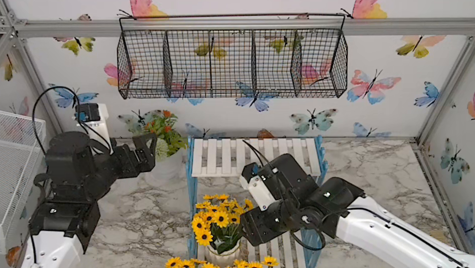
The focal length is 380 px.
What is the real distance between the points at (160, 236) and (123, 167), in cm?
37.8
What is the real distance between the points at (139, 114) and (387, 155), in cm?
79.6
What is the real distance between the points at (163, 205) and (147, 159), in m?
0.417
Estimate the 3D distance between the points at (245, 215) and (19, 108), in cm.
73.3
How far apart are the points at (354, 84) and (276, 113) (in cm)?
24.7
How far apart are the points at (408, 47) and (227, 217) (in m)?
0.689
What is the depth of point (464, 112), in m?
1.053
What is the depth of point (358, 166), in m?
1.168
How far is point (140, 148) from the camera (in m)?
0.674
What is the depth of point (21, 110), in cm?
104.5
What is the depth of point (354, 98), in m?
1.156
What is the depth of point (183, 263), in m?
0.799
